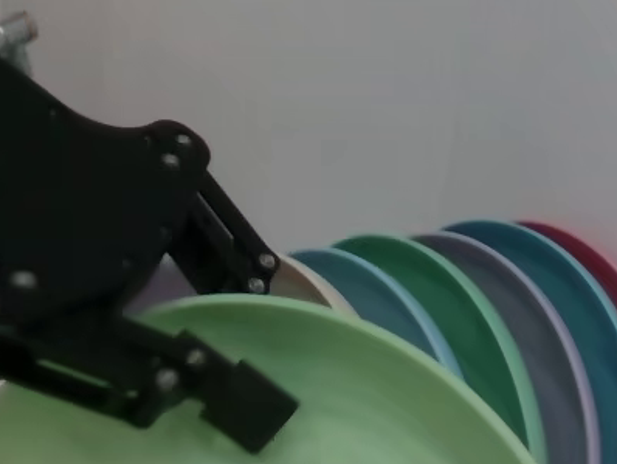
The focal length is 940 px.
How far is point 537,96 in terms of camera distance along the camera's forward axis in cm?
49.0

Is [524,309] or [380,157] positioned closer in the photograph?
[524,309]

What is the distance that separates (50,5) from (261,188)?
16.05 inches

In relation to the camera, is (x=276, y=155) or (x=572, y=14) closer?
(x=572, y=14)

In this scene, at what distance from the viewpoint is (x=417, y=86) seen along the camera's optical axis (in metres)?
0.572

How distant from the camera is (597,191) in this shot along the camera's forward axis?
46.1 cm

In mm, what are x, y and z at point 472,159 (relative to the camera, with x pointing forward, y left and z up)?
(539, -95, 42)

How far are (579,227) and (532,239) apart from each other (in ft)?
0.140

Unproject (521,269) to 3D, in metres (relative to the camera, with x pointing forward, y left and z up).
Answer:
(0.448, -0.103, -0.018)

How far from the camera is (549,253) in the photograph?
1.441 ft

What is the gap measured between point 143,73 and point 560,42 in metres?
0.470

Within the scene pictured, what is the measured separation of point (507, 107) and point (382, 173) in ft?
0.393

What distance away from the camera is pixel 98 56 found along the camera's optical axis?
92.0cm

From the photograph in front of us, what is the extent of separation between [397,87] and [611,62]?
0.550 feet

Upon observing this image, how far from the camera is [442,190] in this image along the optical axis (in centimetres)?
56.3

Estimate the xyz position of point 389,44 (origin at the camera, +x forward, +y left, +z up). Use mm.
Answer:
(588, -51, 118)

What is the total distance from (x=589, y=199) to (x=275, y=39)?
0.299 meters

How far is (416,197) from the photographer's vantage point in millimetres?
584

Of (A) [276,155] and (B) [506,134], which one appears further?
(A) [276,155]

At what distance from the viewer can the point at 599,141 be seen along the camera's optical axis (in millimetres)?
458

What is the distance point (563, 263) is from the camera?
1.429 ft
